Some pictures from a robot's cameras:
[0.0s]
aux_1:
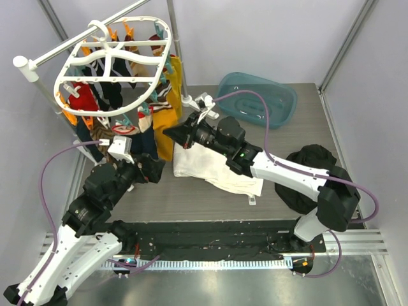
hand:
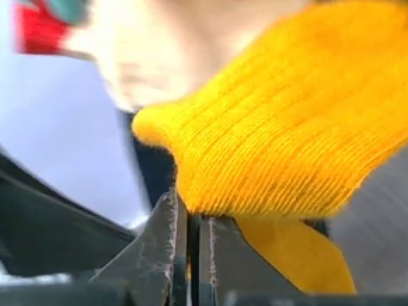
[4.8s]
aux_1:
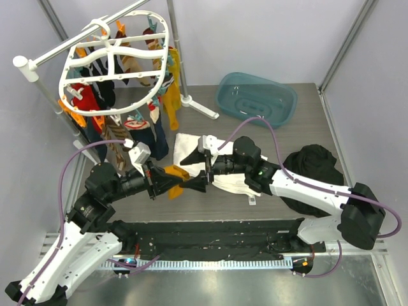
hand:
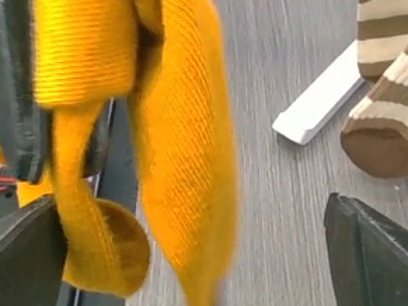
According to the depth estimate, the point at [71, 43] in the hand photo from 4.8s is 4.2 in from the camera.
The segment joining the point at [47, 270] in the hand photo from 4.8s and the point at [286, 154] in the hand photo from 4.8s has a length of 14.4 in.
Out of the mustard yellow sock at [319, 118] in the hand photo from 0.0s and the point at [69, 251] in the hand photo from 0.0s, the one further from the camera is the point at [69, 251] in the hand photo from 0.0s.
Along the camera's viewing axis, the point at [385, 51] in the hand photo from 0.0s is 5.0 in out.
